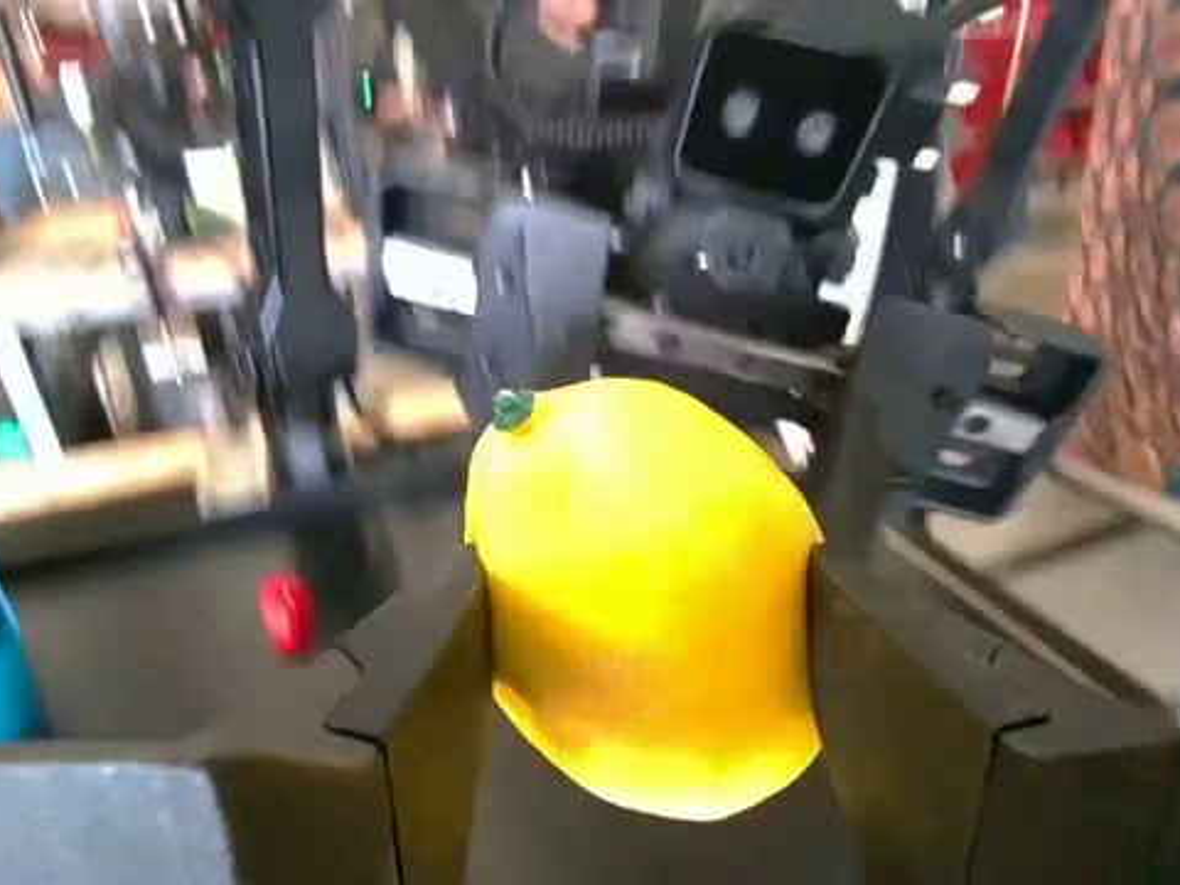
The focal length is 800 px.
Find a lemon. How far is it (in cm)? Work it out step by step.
Pixel: (645, 532)
Endpoints: (639, 809), (644, 381)
Apparent size = √((644 - 639)² + (809 - 381)²) = 428 px
True size ≈ 5.4 cm
Distance = focal length · true size / apparent size = 800 · 5.4 / 428 = 10.1 cm
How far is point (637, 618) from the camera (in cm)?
9.0
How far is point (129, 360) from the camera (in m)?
2.143
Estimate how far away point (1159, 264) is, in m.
1.805
